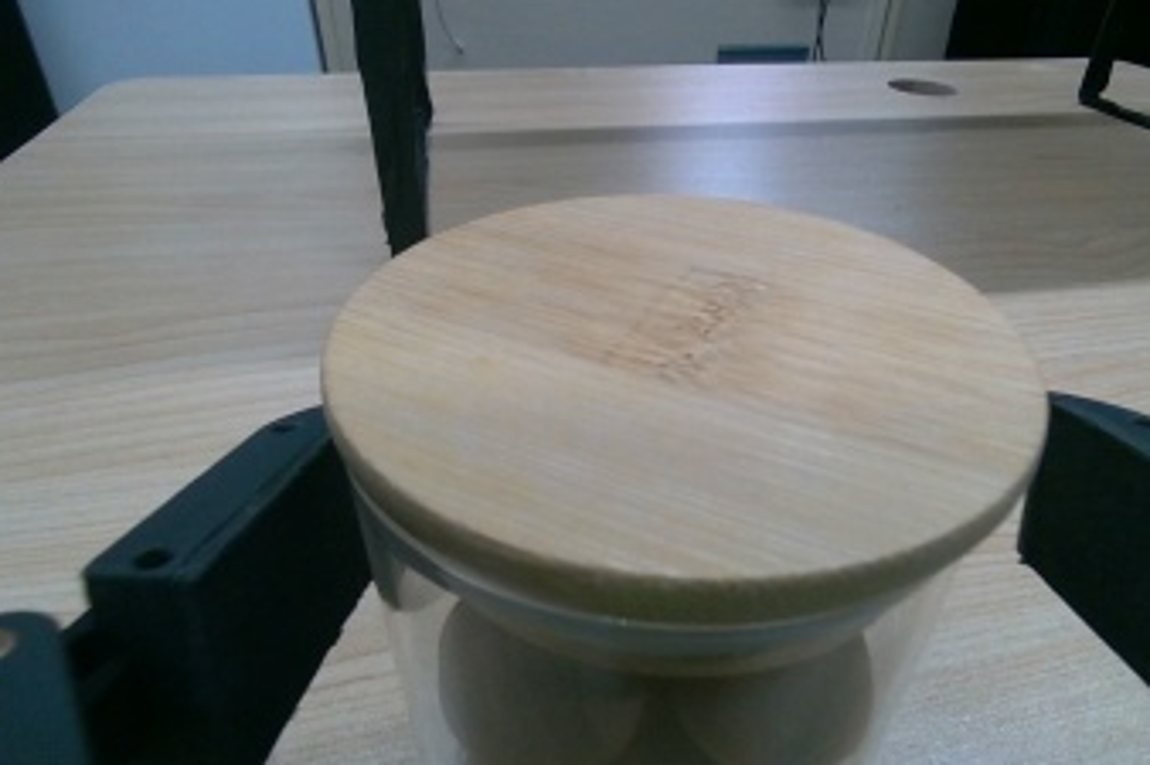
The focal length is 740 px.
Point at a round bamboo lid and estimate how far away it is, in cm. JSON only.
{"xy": [685, 382], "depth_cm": 7.3}
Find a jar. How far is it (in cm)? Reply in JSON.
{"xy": [668, 426], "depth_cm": 6.7}
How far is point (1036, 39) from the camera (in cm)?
140.9
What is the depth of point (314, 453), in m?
0.080
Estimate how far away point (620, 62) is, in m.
1.562
